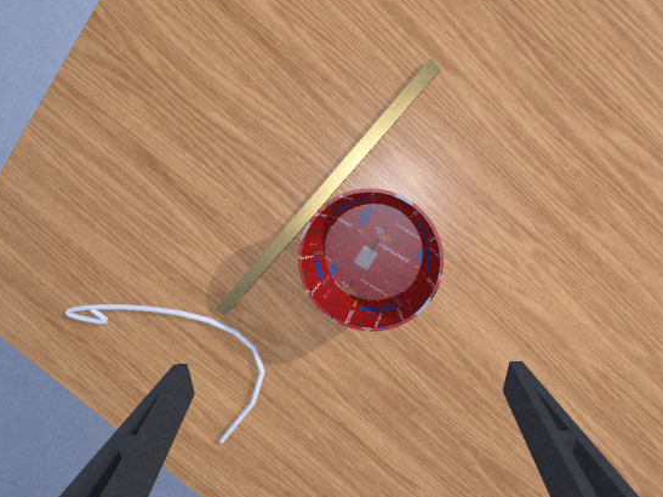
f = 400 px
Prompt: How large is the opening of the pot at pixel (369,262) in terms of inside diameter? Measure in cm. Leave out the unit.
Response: 11

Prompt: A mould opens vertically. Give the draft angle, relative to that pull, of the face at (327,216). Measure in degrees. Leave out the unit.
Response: 16

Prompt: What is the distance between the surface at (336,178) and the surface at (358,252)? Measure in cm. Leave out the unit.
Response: 7

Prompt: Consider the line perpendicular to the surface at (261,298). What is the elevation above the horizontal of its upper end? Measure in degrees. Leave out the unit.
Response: 90

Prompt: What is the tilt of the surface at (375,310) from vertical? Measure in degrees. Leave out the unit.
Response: 17

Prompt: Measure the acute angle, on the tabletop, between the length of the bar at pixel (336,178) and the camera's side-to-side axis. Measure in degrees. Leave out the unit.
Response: 48

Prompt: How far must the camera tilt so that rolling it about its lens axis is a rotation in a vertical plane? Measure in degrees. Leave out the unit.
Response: 76

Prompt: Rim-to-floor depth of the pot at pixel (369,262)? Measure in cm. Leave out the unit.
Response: 4

